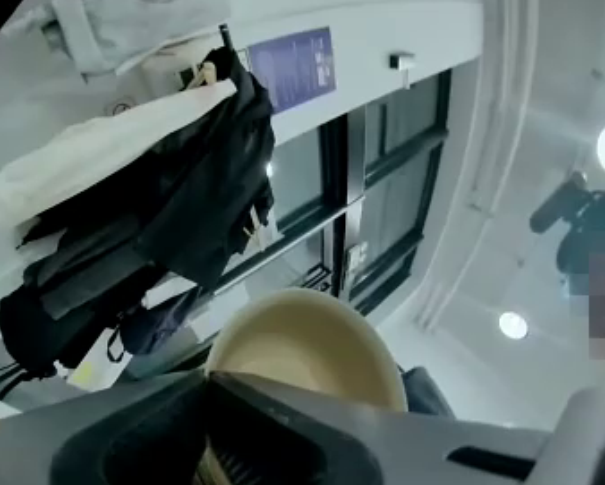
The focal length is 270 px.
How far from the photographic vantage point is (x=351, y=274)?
3032 mm

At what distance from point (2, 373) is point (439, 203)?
15.107 ft

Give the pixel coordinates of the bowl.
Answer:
[312,351]

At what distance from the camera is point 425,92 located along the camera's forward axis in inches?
108.92

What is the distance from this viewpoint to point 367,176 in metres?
2.586

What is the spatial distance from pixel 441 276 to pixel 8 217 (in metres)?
5.099

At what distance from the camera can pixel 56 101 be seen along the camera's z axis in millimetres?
516

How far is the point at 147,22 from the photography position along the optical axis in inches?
15.61

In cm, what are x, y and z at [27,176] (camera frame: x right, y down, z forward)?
(-45.5, -12.3, 29.5)

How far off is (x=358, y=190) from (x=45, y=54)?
2.194 metres

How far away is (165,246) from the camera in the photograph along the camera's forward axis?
0.560 m

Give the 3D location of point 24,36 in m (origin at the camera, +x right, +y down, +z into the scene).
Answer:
(-0.687, -0.598, 0.363)

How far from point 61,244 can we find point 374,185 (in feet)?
8.118

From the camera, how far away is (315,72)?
1.131 m

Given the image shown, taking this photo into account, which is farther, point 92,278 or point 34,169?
point 92,278

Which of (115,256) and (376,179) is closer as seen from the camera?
(115,256)

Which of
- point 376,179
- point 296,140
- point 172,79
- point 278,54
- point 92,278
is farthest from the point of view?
point 376,179

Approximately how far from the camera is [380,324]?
441.8cm
